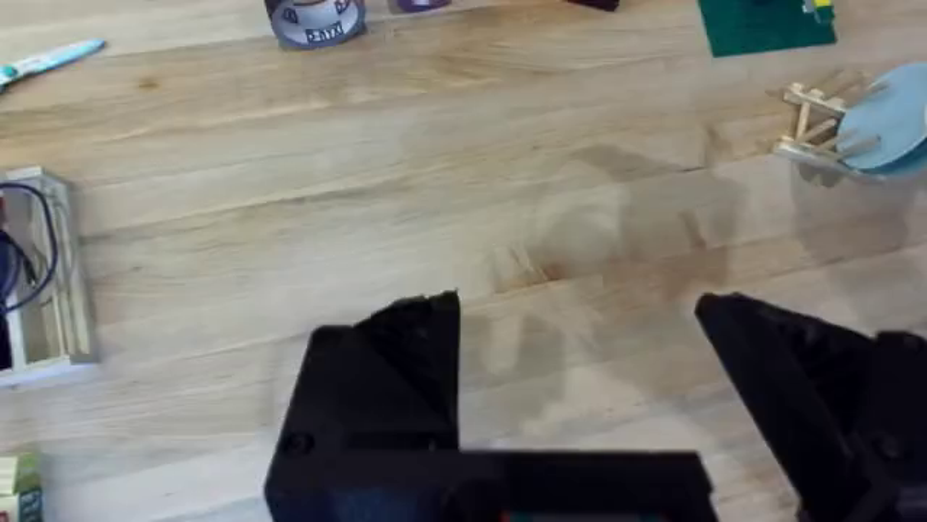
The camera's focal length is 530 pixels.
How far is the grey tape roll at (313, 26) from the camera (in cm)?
53.6
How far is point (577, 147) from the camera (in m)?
0.579
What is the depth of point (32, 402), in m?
0.482
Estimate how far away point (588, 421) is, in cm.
53.0
